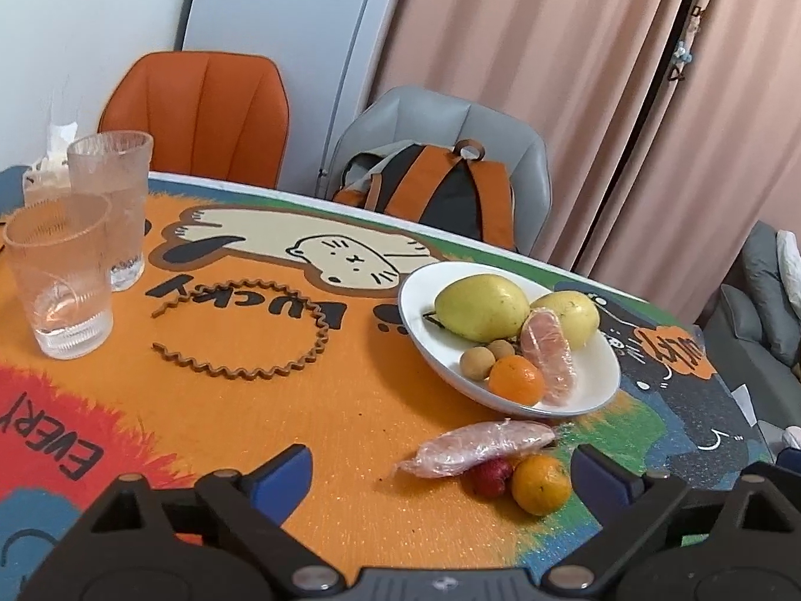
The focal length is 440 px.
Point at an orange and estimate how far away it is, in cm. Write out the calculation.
Location: (514, 379)
Edges: (491, 368), (545, 390)
Apparent size = √((545 − 491)² + (390 − 368)²) = 58 px
True size ≈ 4.4 cm
Depth = focal length × true size ÷ apparent size = 440 × 4.4 ÷ 58 = 33.4 cm
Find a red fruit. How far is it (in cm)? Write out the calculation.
Location: (488, 477)
Edges: (472, 488), (513, 469)
Apparent size = √((513 − 472)² + (488 − 469)²) = 45 px
True size ≈ 2.9 cm
Depth = focal length × true size ÷ apparent size = 440 × 2.9 ÷ 45 = 28.4 cm
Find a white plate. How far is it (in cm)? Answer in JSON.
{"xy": [596, 363], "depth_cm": 39.1}
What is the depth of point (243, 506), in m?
0.080
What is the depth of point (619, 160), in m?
1.535
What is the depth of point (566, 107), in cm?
141.0
